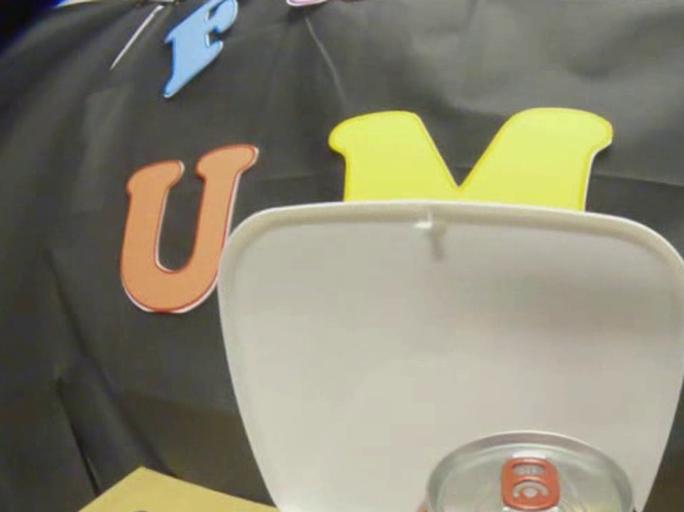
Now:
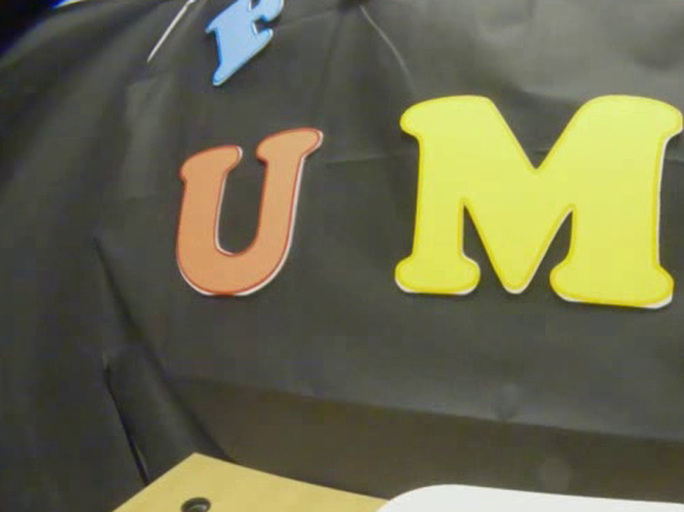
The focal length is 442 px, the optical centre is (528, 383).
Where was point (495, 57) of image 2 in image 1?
[425, 70]
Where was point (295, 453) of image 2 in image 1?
[232, 470]
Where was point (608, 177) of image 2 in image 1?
[531, 194]
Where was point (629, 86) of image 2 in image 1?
[560, 98]
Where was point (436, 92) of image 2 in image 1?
[366, 107]
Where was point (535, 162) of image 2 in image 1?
[458, 179]
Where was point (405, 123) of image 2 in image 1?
[333, 140]
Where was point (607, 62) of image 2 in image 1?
[540, 73]
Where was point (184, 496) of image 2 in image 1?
[129, 509]
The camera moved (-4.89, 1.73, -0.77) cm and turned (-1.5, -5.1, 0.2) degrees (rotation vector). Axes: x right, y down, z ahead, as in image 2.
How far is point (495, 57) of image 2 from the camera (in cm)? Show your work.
In image 1: (425, 70)
Lens distortion: too large to triangulate
Depth ≈ 42.5 cm
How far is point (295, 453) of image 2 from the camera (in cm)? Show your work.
In image 1: (232, 470)
Lens distortion: too large to triangulate
Depth ≈ 66.8 cm
